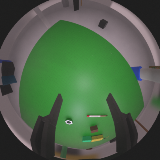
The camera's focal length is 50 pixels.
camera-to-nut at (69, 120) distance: 19.3 centimeters
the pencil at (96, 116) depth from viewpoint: 19.6 centimeters
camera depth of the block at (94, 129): 18.9 centimeters
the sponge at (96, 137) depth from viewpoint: 21.4 centimeters
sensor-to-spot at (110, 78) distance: 18.5 centimeters
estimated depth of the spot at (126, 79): 18.5 centimeters
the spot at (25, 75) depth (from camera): 18.3 centimeters
